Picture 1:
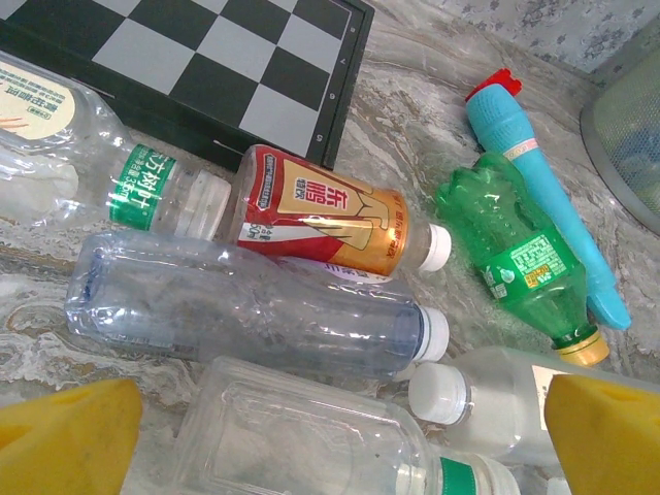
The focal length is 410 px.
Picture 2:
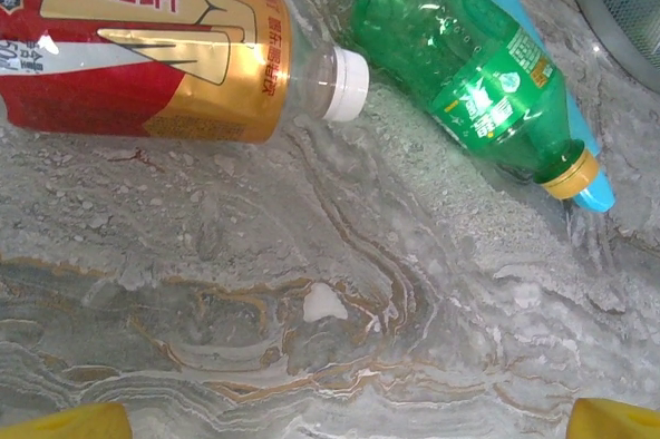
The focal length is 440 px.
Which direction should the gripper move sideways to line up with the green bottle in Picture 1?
right
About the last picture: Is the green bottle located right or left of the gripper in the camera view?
right
